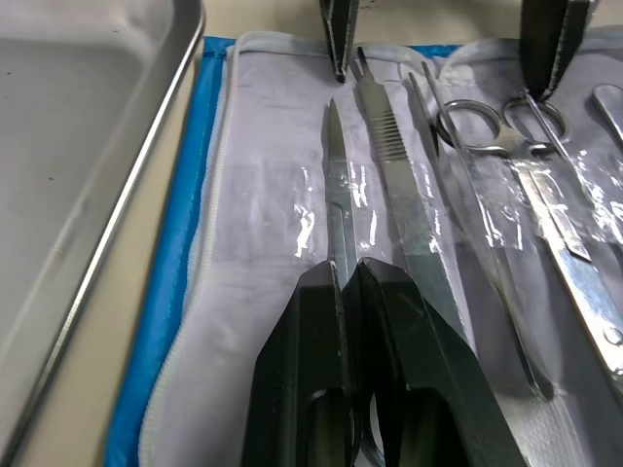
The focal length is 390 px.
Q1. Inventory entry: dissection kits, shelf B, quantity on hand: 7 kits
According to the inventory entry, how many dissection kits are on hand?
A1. There are 7 kits on hand.

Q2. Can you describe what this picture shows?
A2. Black gripper jaws reach over slim metal instruments held in a pale, blue-edged case with clear plastic, next to a metal tray.

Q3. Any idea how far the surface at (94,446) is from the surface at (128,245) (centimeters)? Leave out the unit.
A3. 5.3

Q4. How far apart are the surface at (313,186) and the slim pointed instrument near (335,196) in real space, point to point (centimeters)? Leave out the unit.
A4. 0.8

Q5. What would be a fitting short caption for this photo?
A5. Gripper over a dissection tool kit

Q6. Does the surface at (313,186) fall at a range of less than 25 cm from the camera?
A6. Yes

